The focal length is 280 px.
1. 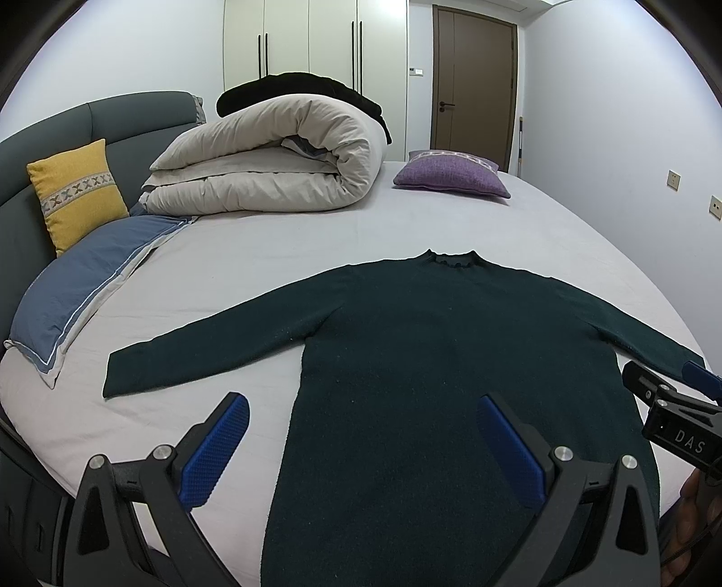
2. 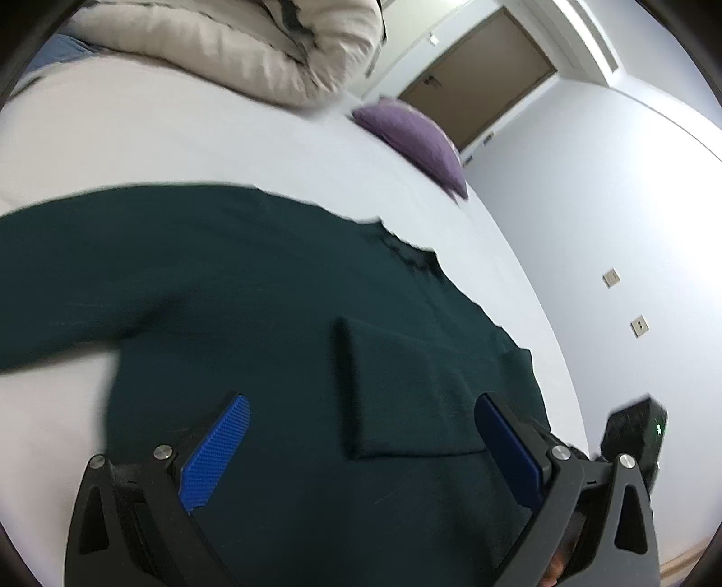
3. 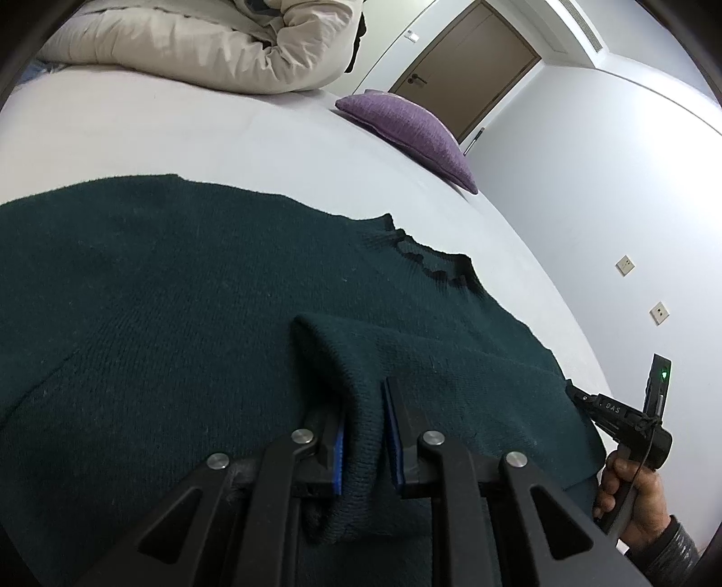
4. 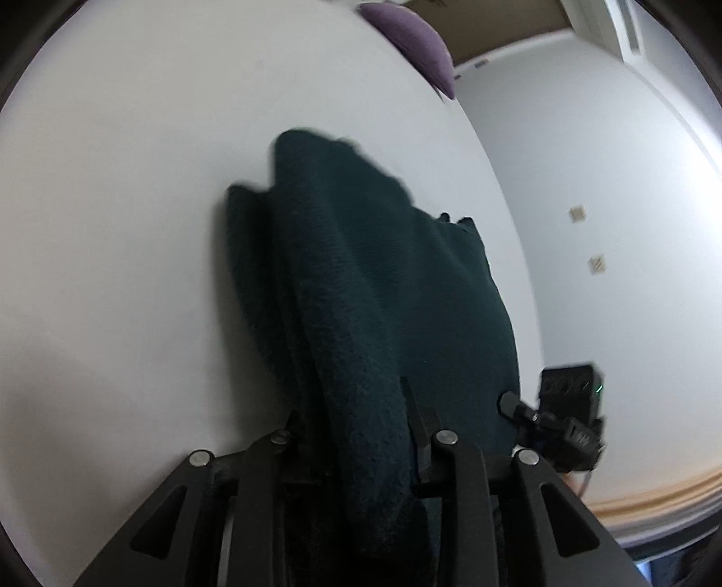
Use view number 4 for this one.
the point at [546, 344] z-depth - 130.7 centimeters
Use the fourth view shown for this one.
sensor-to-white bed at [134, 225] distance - 8.2 centimeters
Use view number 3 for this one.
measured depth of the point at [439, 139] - 58.2 centimeters
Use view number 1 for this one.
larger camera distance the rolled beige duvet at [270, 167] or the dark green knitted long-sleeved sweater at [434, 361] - the rolled beige duvet
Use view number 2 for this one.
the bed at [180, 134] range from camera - 21.7 centimeters
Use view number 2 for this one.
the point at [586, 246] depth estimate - 124.7 centimeters
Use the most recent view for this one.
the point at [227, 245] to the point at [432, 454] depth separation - 3.8 centimeters
